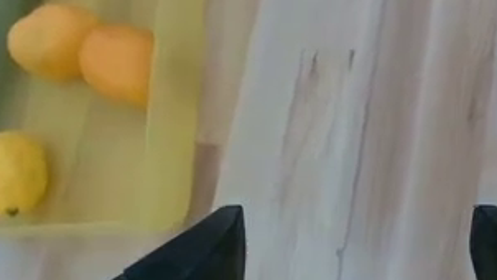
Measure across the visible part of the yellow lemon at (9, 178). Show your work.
Physical size ≈ 6.3 cm
Edge pixels: (9, 132), (9, 216)
Apparent size = 216 - 132 = 84 px
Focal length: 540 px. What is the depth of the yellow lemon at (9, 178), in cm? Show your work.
Distance = focal length × physical size / apparent size = 540 × 6.3 / 84 = 40.5 cm
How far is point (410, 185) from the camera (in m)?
0.33
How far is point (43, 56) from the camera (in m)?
0.40
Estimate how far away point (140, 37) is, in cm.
37.1
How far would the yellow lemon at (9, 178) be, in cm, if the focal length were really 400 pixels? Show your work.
Distance = focal length × physical size / apparent size = 400 × 6.3 / 84 = 30.0 cm
